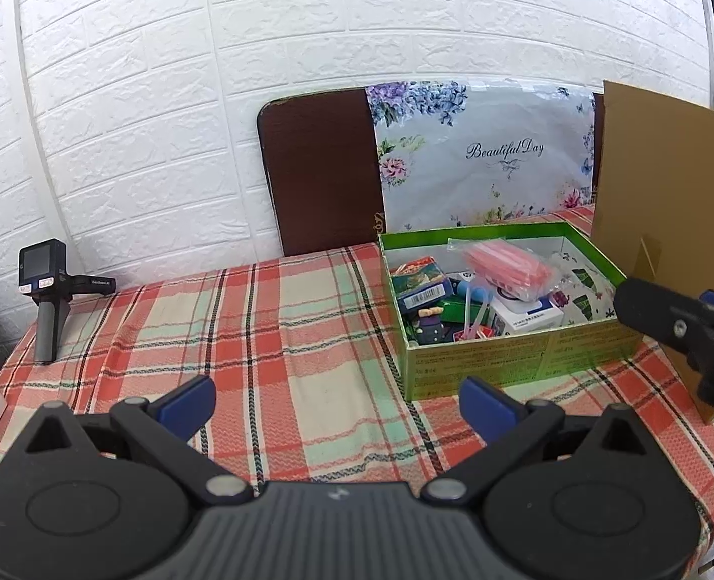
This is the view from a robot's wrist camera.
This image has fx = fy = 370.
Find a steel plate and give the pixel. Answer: not in the image
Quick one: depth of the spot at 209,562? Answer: 41 millimeters
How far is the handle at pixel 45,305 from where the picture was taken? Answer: 409 millimeters
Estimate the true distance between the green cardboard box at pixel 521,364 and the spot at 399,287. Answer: 148 millimeters
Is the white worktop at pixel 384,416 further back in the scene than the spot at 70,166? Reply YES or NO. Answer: not in frame
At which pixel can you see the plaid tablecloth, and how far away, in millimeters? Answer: 271,344, 413 millimeters
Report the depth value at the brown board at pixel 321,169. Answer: 543 millimeters
